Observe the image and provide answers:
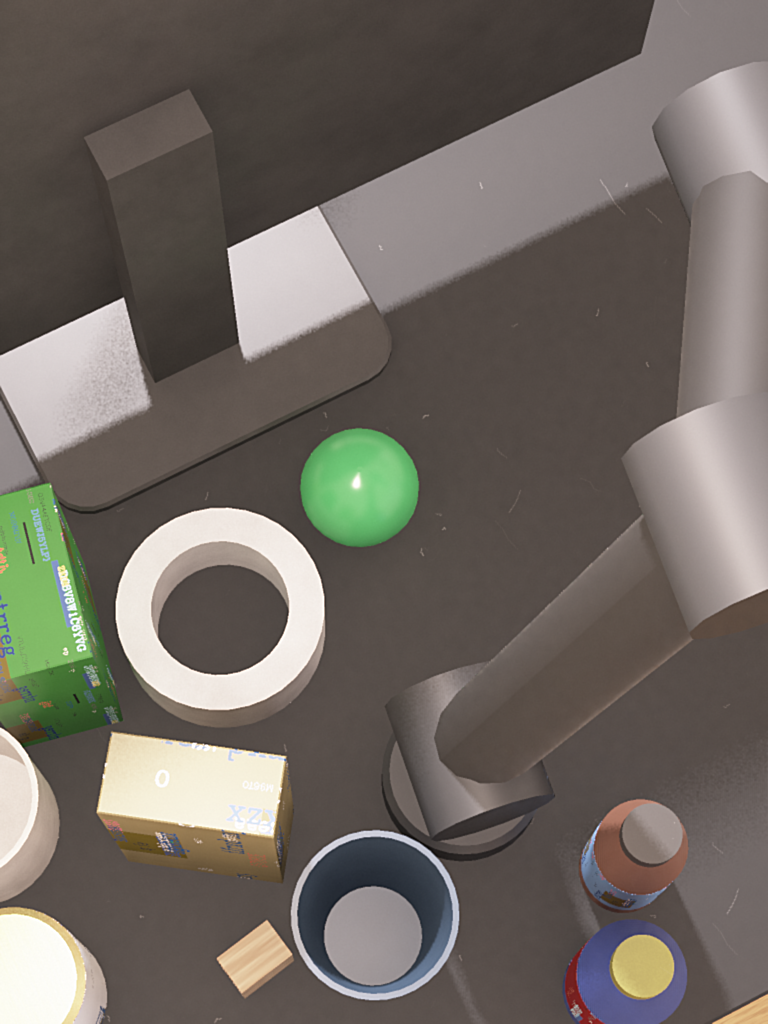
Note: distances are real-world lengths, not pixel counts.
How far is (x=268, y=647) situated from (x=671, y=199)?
0.368 meters

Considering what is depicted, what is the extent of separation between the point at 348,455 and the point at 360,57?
0.743ft

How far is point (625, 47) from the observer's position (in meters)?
1.258

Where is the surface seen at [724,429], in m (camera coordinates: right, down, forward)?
(0.127, -0.031, 0.826)

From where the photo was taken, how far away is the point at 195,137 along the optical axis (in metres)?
1.039

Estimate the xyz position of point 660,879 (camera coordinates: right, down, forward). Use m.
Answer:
(0.140, 0.186, 1.120)

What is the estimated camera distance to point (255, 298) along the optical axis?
1.306 m

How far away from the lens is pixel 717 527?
2.686 feet

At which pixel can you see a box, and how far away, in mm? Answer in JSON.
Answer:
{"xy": [198, 806], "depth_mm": 1063}

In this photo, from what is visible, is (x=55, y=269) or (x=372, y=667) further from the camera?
(x=372, y=667)

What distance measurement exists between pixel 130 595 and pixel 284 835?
160 mm

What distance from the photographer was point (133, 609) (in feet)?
3.970

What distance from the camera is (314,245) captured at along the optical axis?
131.7cm

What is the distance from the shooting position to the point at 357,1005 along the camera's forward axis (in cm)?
119.6

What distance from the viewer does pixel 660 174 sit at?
134.5 cm

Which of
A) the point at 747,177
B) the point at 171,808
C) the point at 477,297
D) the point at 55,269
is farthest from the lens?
the point at 477,297

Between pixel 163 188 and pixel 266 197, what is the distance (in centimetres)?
14.1

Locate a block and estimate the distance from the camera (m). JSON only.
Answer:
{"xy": [255, 959], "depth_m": 1.169}

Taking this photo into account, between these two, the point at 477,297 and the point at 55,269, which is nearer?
the point at 55,269
